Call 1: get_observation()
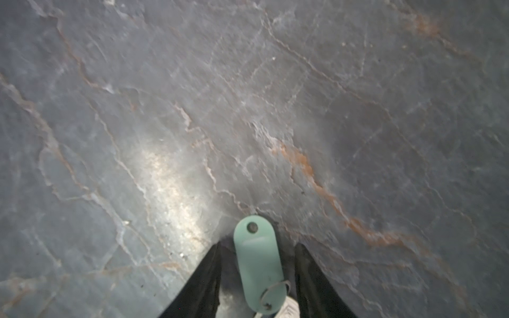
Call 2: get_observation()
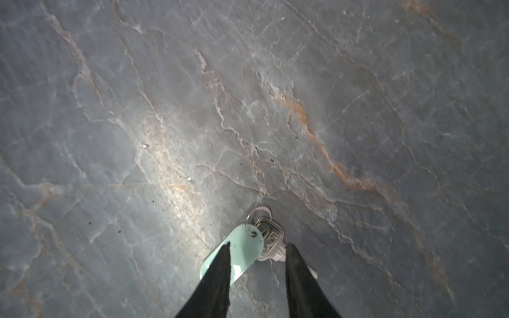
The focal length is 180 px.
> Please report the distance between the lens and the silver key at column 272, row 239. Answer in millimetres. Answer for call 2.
116
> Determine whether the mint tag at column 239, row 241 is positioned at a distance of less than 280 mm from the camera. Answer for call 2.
Yes.
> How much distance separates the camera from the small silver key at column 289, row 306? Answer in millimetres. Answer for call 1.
98
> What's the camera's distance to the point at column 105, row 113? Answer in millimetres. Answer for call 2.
112
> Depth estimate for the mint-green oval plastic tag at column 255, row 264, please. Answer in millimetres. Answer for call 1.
94
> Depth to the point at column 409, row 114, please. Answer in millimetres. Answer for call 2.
117
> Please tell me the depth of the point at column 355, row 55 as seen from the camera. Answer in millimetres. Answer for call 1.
99
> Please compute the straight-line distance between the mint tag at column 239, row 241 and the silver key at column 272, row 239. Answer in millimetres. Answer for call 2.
22
